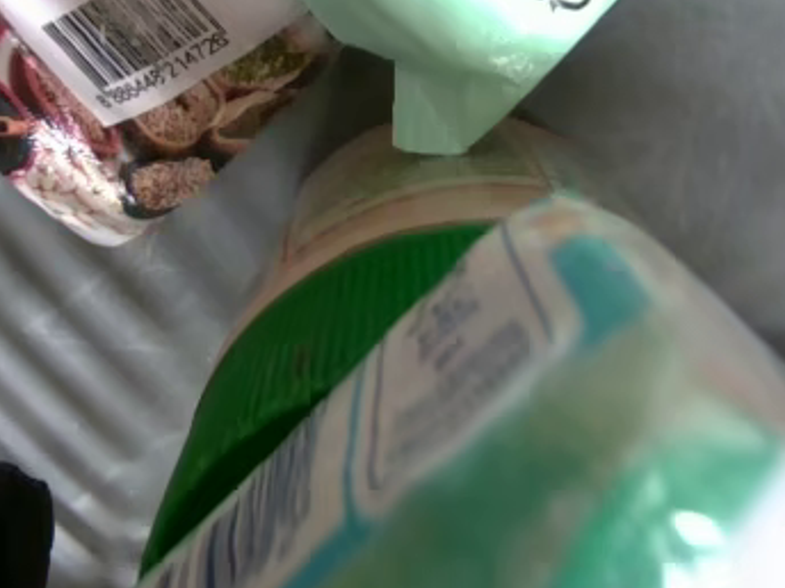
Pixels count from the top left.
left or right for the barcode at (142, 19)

I'm going with left.

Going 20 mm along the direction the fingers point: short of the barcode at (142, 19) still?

yes

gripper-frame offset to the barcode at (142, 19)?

You'd move 31 mm left, 56 mm up and 31 mm forward.

